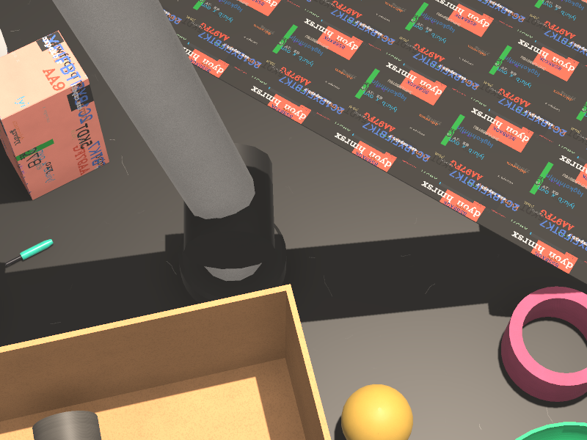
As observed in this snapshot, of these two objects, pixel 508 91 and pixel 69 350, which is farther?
pixel 508 91

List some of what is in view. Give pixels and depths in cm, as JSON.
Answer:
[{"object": "ball", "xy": [376, 414], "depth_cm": 109.6}, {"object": "plug", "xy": [31, 251], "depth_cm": 122.8}]

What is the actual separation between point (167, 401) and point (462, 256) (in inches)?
13.07

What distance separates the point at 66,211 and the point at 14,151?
0.357 ft

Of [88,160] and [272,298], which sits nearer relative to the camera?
[272,298]

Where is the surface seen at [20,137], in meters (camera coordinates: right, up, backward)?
(-0.260, 0.079, -1.158)

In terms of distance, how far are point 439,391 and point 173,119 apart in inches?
16.63

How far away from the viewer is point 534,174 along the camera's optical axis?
84.30 inches

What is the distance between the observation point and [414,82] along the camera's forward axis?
7.297 ft

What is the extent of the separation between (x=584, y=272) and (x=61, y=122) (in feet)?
3.782

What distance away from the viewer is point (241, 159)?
41.20 inches

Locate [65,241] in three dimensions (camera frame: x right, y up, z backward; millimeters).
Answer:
(-233, -22, -1242)

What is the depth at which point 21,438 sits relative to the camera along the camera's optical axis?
1147mm

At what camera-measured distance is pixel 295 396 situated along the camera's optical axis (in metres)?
1.163

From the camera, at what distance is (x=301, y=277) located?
1.227 metres

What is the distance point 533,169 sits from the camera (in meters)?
2.146

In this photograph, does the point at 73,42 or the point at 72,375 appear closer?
the point at 72,375

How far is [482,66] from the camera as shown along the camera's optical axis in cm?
224.2
